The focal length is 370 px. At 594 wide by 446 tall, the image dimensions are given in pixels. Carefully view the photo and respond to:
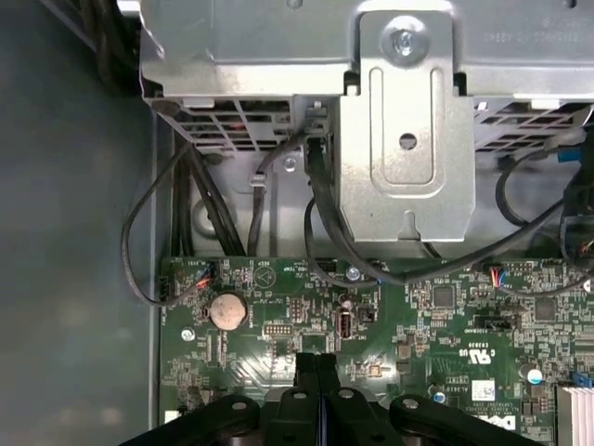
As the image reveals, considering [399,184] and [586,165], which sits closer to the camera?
[399,184]

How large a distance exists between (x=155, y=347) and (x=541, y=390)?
8.64 inches

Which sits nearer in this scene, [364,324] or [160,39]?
[160,39]

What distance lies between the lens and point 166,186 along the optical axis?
0.726 feet

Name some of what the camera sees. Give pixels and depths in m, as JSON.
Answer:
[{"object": "motherboard", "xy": [278, 358], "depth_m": 0.209}]

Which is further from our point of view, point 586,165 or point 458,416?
point 586,165

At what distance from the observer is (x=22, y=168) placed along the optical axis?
10.7cm

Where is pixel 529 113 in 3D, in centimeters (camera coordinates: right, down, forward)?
(9.7, -4.7, 15.1)

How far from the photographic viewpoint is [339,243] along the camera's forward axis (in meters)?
0.15

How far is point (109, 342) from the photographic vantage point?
0.527ft

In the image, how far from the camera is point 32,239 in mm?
112

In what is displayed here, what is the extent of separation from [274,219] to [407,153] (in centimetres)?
11.2

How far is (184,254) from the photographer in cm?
22.3

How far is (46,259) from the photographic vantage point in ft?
0.39

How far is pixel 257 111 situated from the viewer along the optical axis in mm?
154

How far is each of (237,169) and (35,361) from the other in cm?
14.8

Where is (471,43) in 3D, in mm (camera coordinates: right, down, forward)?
(64, -67, 133)

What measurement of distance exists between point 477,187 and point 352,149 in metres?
0.13
